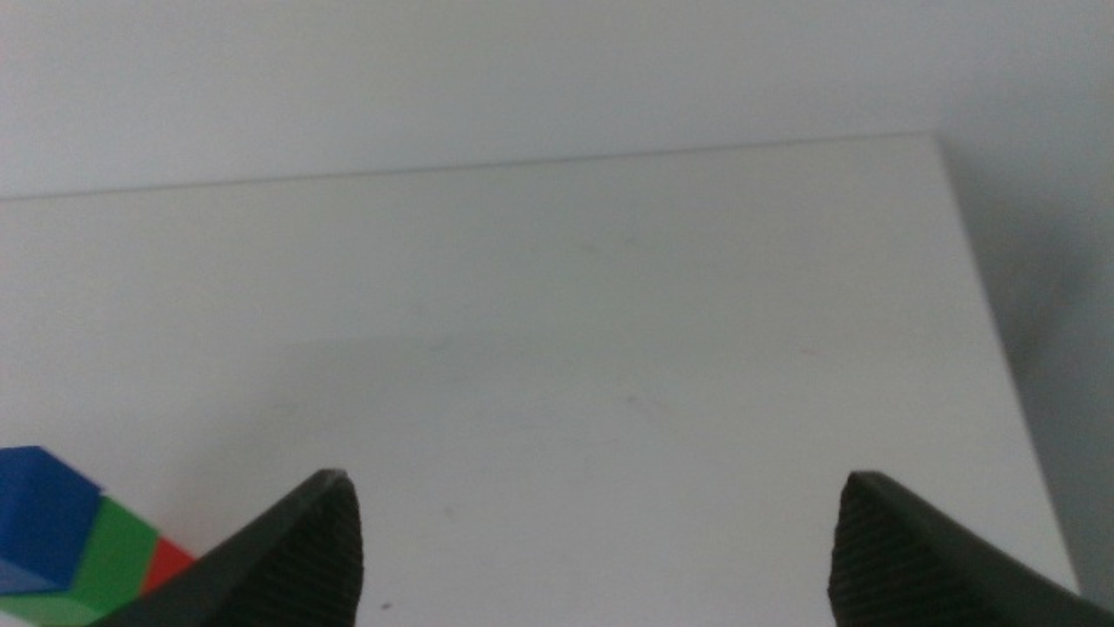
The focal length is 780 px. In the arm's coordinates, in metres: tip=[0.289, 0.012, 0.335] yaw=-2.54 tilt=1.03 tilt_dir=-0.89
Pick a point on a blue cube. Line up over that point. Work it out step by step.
Blue cube: at (42, 502)
Going straight down, the gripper lands: below the picture
Gap right in the picture ≈ -0.261 m
Gap up in the picture ≈ 0.105 m
Picture right, in the arm's axes = (cos(yaw), sin(yaw)) = (cos(-2.54), sin(-2.54)) = (-0.824, -0.566)
Picture up, in the arm's axes = (-sin(yaw), cos(yaw)) = (0.566, -0.824)
Move = gap right × picture right + gap up × picture up = -0.261 × (-0.824, -0.566) + 0.105 × (0.566, -0.824) = (0.274, 0.061) m
New position = tip + move = (0.289, 0.012) + (0.274, 0.061) = (0.563, 0.073) m
Distance to move = √(0.274² + 0.061²) = 0.281 m
Lined up to begin with (within 0.02 m)? 0.281 ≥ 0.02, so no
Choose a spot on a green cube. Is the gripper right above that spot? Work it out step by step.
Green cube: at (107, 556)
Going straight down, the gripper lands: below the picture
Gap right in the picture ≈ -0.257 m
Gap up in the picture ≈ 0.100 m
Picture right, in the arm's axes = (cos(yaw), sin(yaw)) = (cos(-2.54), sin(-2.54)) = (-0.824, -0.566)
Picture up, in the arm's axes = (-sin(yaw), cos(yaw)) = (0.566, -0.824)
Move = gap right × picture right + gap up × picture up = -0.257 × (-0.824, -0.566) + 0.100 × (0.566, -0.824) = (0.268, 0.063) m
New position = tip + move = (0.289, 0.012) + (0.268, 0.063) = (0.557, 0.075) m
Distance to move = √(0.268² + 0.063²) = 0.275 m
Lined up (within 0.02 m)? 0.275 ≥ 0.02, so no
